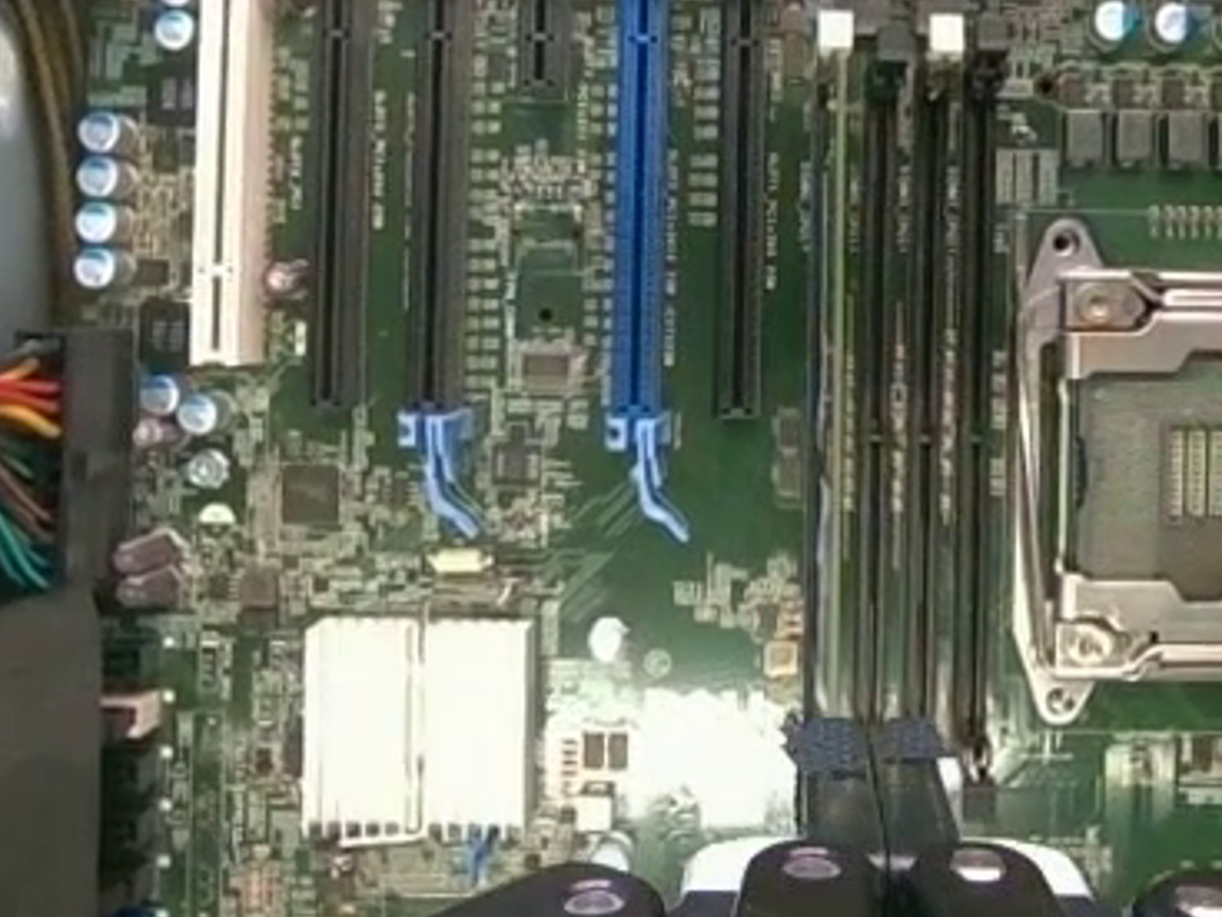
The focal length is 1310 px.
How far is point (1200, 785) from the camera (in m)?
0.272
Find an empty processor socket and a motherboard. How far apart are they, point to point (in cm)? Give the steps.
Empty processor socket: pixel (1207, 460), depth ≈ 27.1 cm
Motherboard: pixel (572, 294), depth ≈ 27.2 cm
Gap across the image ≈ 13.6 cm
Depth gap = 27.2 - 27.1 = 0.1 cm
Distance = sqrt(gap across the image^2 + depth gap^2) = sqrt(13.6^2 + 0.1^2) = 13.6 cm
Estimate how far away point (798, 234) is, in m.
0.273
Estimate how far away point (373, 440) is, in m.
0.271
